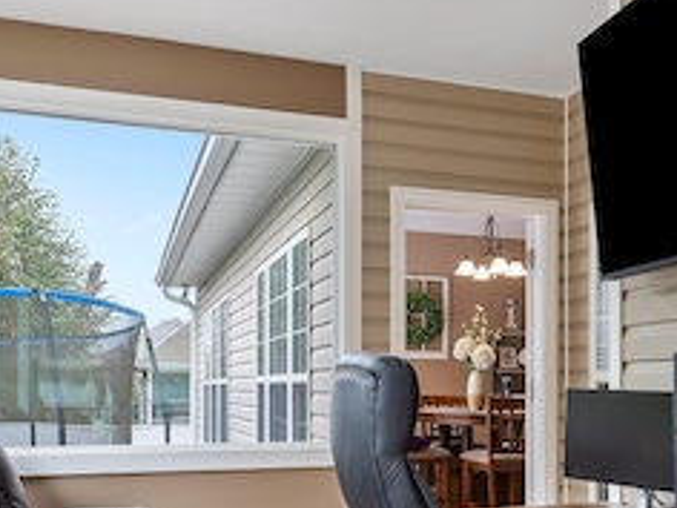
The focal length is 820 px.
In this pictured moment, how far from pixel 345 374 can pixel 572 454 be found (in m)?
1.14

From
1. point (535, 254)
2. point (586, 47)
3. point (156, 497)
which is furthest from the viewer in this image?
point (535, 254)

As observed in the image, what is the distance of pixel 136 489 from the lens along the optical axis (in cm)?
374

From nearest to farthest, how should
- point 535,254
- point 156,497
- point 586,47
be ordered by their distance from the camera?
point 586,47
point 156,497
point 535,254

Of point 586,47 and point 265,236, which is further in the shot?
point 265,236

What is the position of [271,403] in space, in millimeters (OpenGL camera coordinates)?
(-340, -799, -4276)

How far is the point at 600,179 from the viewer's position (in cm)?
274

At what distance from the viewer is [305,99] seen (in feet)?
13.7

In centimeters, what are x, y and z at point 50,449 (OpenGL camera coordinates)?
(-127, -89, -374)

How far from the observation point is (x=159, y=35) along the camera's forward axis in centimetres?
399

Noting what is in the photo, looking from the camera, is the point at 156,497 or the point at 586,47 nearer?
the point at 586,47

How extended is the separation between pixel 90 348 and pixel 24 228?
0.61m

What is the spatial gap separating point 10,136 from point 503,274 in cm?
465

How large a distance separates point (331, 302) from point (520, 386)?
4.31 m

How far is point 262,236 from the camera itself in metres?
4.78

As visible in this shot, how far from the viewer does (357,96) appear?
4.21m

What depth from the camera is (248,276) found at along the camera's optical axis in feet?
15.7

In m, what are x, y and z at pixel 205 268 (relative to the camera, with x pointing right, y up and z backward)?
(-0.69, -0.10, -4.46)

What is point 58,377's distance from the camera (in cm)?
385

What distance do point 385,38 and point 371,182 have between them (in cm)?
68

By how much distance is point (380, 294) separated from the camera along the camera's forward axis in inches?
161

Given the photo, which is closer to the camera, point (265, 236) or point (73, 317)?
point (73, 317)

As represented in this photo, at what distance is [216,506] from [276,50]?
7.14 ft
